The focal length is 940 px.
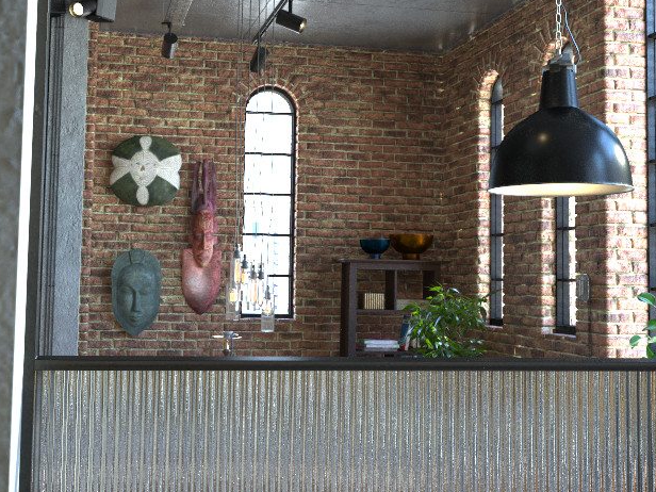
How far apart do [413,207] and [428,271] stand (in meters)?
0.54

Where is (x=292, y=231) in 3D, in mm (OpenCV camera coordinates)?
(-275, -111, 7170)

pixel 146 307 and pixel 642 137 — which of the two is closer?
pixel 642 137

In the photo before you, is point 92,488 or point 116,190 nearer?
point 92,488

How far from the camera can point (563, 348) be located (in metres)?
5.53

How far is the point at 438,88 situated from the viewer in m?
7.42

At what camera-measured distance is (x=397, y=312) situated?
286 inches

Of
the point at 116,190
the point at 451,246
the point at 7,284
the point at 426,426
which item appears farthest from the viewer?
the point at 451,246

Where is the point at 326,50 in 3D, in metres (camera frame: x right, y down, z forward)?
(-0.02, -1.50, 7.20)

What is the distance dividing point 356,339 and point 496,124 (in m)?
1.90

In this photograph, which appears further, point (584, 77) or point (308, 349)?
point (308, 349)

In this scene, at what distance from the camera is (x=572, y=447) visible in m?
1.06

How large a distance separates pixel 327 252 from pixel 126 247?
4.97 ft

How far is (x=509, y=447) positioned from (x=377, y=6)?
547cm

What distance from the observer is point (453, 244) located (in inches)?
282

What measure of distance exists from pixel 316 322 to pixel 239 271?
75.0 inches

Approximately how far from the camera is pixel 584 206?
210 inches

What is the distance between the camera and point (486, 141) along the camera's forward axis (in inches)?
267

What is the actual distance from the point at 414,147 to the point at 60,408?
6565 millimetres

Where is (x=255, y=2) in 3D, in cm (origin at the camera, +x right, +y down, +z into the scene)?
(-48, -160, 610)

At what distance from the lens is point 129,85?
6798 millimetres

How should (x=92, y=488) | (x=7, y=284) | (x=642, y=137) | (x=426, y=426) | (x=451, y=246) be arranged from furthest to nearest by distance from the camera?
1. (x=451, y=246)
2. (x=642, y=137)
3. (x=426, y=426)
4. (x=92, y=488)
5. (x=7, y=284)

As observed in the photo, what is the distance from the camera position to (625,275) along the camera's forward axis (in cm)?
515
